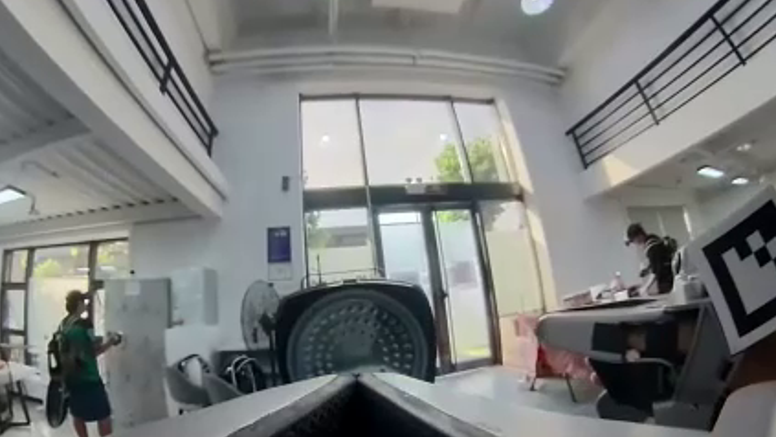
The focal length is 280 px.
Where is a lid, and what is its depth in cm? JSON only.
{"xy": [351, 331], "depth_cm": 43.4}
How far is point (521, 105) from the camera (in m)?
4.325
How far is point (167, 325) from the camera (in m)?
2.638
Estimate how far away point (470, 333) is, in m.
3.567
